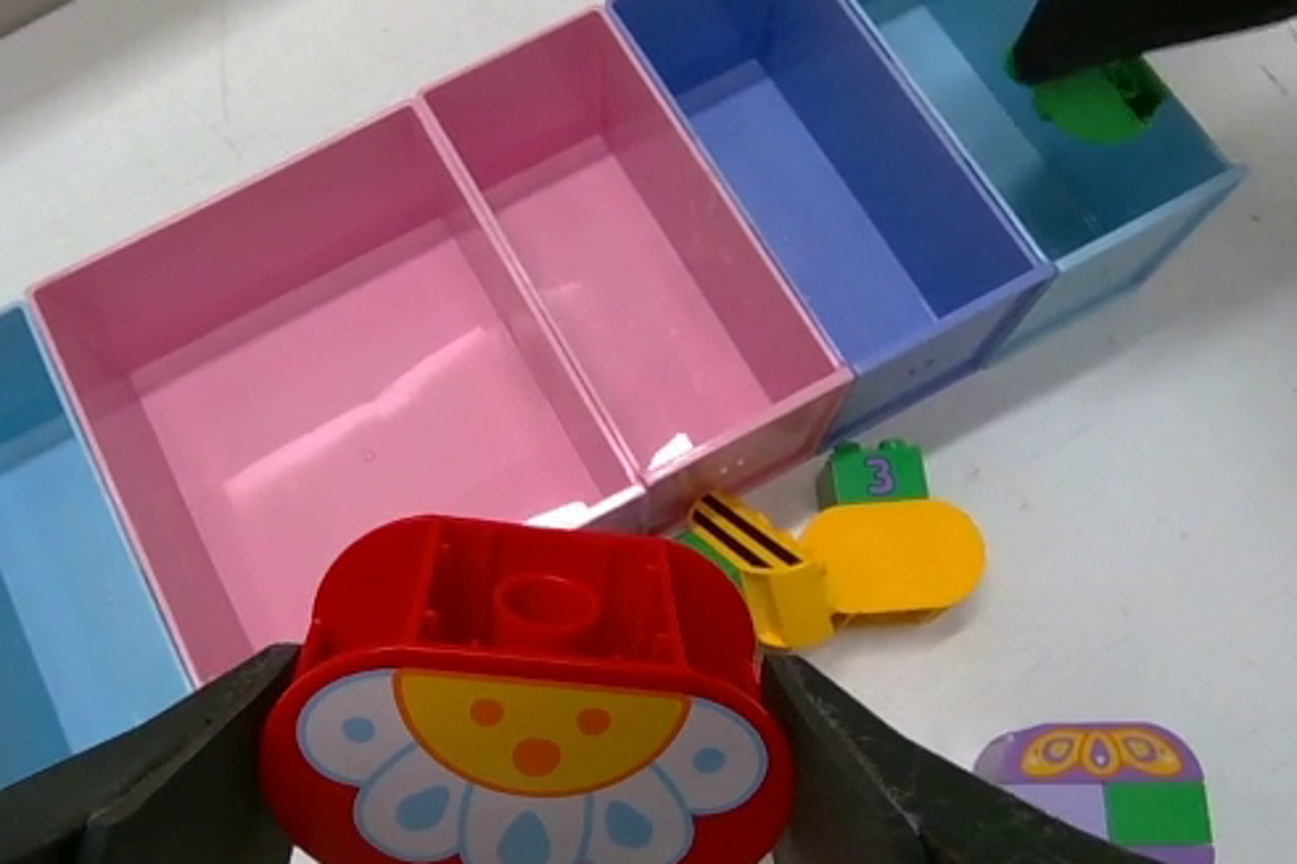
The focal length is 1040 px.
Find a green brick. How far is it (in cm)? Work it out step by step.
Pixel: (1147, 812)
Opposite edges: (1108, 815), (1209, 811)
Apparent size = sqrt((1209 - 1108)^2 + (815 - 811)^2) = 101 px
True size ≈ 3.2 cm
Distance = focal length * true size / apparent size = 1040 * 3.2 / 101 = 33.0 cm
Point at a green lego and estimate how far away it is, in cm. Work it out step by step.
Pixel: (888, 471)
Opposite edges: (821, 476), (924, 468)
Apparent size = sqrt((924 - 821)^2 + (476 - 468)^2) = 103 px
True size ≈ 3.5 cm
Distance = focal length * true size / apparent size = 1040 * 3.5 / 103 = 35.3 cm
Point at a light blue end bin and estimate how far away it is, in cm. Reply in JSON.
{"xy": [48, 653], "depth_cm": 38.8}
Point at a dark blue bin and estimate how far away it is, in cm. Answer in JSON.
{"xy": [904, 257], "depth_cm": 40.3}
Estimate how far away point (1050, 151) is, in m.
0.411
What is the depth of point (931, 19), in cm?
43.6
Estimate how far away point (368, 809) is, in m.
0.123
